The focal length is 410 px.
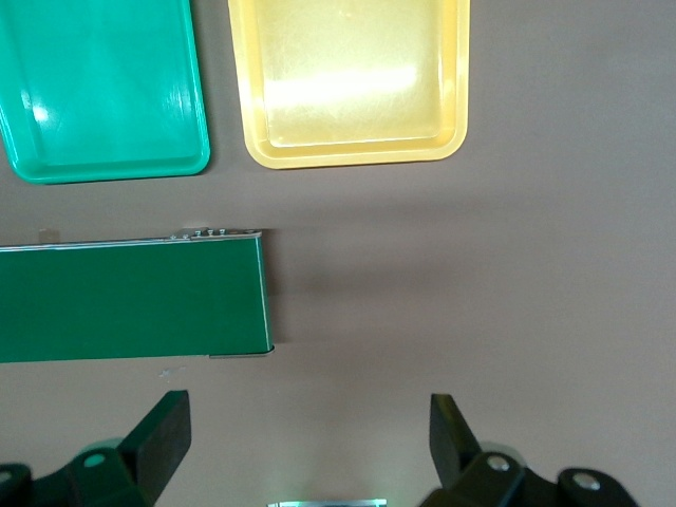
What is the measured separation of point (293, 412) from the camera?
2.059 ft

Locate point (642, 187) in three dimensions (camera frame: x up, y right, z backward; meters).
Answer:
(0.088, 0.391, -0.523)

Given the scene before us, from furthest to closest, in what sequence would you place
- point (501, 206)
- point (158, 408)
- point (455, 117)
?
1. point (501, 206)
2. point (455, 117)
3. point (158, 408)

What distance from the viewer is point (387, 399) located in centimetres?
61.8

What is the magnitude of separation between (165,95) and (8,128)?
19.6cm

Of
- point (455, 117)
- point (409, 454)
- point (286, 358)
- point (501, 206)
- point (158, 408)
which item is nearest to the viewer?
point (158, 408)

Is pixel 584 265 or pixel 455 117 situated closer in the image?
pixel 455 117

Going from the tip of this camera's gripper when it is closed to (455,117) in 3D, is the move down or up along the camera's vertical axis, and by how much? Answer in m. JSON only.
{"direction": "up", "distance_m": 0.223}

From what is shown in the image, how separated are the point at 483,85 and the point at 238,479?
69.0 centimetres

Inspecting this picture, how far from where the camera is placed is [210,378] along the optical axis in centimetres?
61.4

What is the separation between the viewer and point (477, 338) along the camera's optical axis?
0.587m

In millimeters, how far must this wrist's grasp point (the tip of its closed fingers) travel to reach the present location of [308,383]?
470

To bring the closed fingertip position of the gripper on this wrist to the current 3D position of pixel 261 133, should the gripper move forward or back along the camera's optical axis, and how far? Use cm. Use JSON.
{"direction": "forward", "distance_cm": 33.7}

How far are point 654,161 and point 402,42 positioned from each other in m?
0.352

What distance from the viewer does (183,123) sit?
51.1 cm

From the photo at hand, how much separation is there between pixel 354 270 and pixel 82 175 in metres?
0.368

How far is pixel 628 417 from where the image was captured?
618 mm

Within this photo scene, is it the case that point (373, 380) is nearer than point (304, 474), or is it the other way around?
point (373, 380)

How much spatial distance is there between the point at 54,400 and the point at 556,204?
0.791 meters

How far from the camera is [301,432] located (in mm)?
638

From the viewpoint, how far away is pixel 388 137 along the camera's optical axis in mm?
510

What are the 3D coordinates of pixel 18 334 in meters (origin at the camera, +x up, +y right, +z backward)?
(-0.101, -0.413, -0.519)

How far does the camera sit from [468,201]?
1.746 feet

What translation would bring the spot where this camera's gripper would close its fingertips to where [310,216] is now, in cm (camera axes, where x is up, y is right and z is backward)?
(11.2, -3.0, -37.8)

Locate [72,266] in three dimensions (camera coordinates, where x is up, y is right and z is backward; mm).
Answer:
(-14, -326, -493)

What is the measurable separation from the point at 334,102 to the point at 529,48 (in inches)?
9.45
